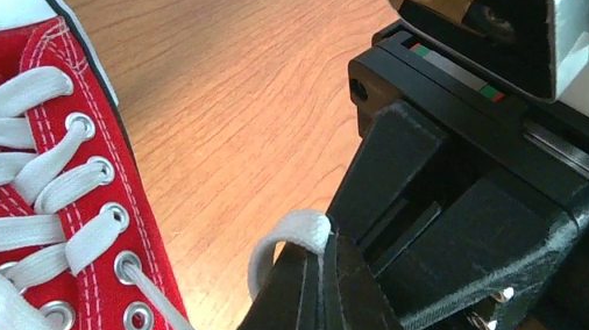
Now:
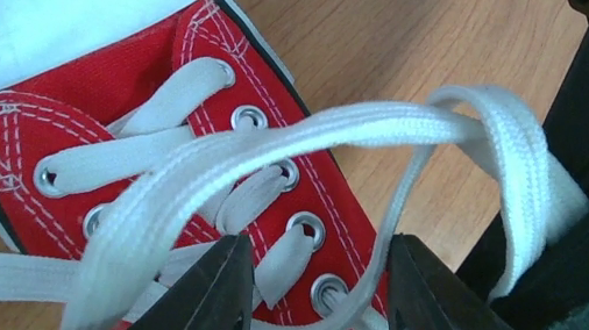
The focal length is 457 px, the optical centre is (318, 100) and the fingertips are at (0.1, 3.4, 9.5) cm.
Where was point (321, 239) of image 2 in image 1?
[125, 225]
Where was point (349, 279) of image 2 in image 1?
[144, 257]
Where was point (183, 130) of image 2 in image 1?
[19, 121]
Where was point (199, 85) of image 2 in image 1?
[41, 88]
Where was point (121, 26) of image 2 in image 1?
out of view
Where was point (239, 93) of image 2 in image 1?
[75, 102]
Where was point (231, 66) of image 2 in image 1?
[70, 79]
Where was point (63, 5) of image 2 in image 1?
out of view
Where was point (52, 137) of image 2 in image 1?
out of view
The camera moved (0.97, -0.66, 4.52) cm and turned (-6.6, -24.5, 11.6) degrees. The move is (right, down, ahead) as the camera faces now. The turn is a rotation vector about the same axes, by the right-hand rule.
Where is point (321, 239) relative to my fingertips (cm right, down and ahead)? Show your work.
Match in image 1: (125, 225)
Lens distortion: small
With the camera's turn undone = (125, 225) rotated by (6.6, 24.5, -11.6) degrees = (353, 177)
Shift in y = 177 − 239 = -62 px
Pixels from centre = 177 − 100 = 77 px
Depth = (focal length × move down − pixels from centre × move ahead) ÷ shift = (457 × (-0.66) − 77 × 4.52) ÷ (-62) = (-301.62 − 348.04) ÷ (-62) = -649.66 ÷ (-62) = 10.5 cm
Right of the camera = (x − centre x) × depth ÷ focal length = (321 − 318) × 10.5 ÷ 457 = 0.1 cm
Down from the camera = (y − centre y) × depth ÷ focal length = (239 − 100) × 10.5 ÷ 457 = 3.2 cm
From the fingertips = (right, down, depth) − fingertips = (0.1, 3.2, 10.5) − (0.1, 3.4, 9.5) = (0.0, -0.2, 1.0) cm
Between the fingers? maybe
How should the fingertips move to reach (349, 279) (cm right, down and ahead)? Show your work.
Match in image 1: (144, 257)
Lens distortion: small
With the camera's turn undone = (144, 257) rotated by (6.6, 24.5, -11.6) degrees = (375, 203)
Shift in y = 203 − 279 = -76 px
Pixels from centre = 203 − 100 = 103 px
Depth = (focal length × move down − pixels from centre × move ahead) ÷ shift = (457 × (-0.66) − 103 × 4.52) ÷ (-76) = (-301.62 − 465.56) ÷ (-76) = -767.18 ÷ (-76) = 10.1 cm
Right of the camera = (x − centre x) × depth ÷ focal length = (349 − 318) × 10.1 ÷ 457 = 0.7 cm
Down from the camera = (y − centre y) × depth ÷ focal length = (279 − 100) × 10.1 ÷ 457 = 4.0 cm
From the fingertips = (right, down, depth) − fingertips = (0.7, 4.0, 10.1) − (0.1, 3.4, 9.5) = (0.6, 0.6, 0.6) cm
Between the fingers? yes
